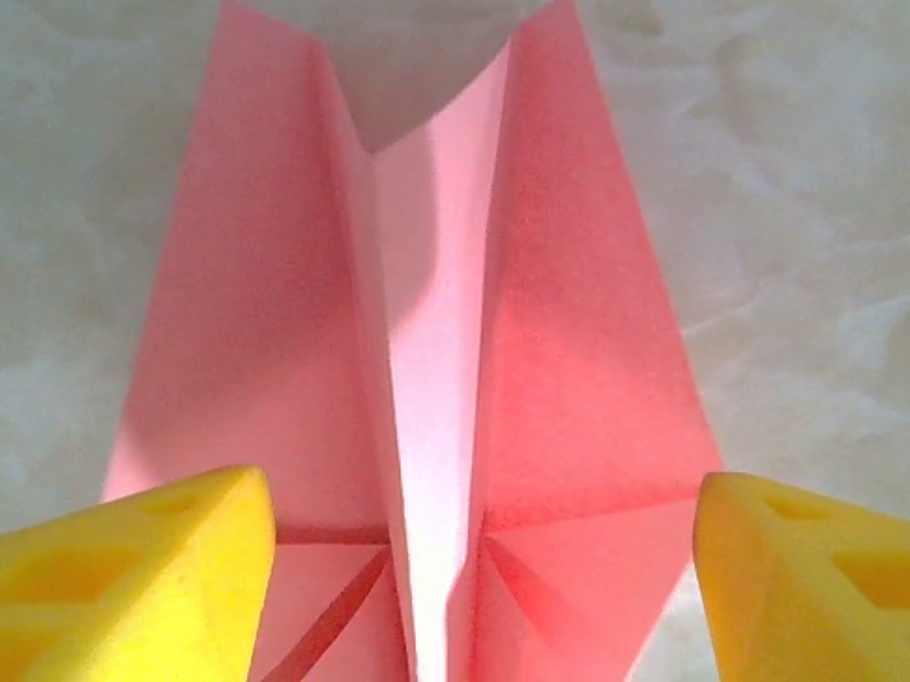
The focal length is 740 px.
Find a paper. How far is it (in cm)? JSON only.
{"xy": [476, 536], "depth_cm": 14.7}
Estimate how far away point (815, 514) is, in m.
0.078
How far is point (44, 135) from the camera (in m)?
0.143
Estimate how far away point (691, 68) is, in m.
0.152
